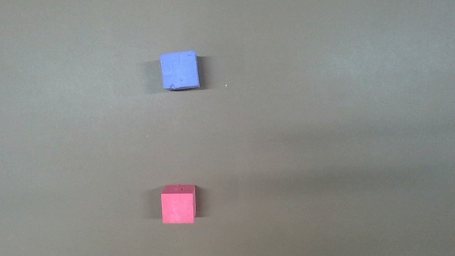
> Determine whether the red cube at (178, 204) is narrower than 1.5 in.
Nope
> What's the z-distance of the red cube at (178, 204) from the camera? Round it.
23 in
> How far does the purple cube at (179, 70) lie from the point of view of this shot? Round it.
21 in
